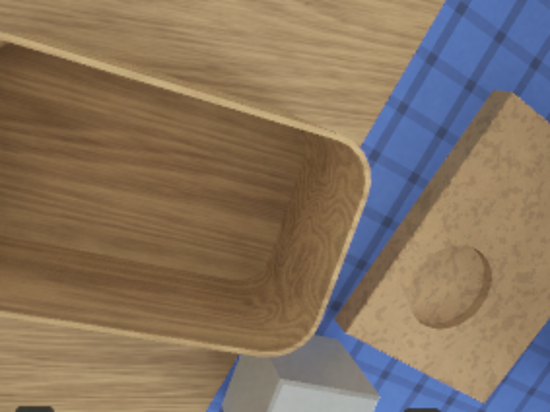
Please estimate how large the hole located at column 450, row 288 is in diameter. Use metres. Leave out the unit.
0.037
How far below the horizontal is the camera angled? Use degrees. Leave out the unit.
66
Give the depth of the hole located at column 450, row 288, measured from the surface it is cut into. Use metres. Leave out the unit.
0.005
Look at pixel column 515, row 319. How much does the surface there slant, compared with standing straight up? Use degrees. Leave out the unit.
90
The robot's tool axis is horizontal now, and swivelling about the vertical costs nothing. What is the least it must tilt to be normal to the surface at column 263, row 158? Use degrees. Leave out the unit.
90
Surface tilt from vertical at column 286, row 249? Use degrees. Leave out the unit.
0
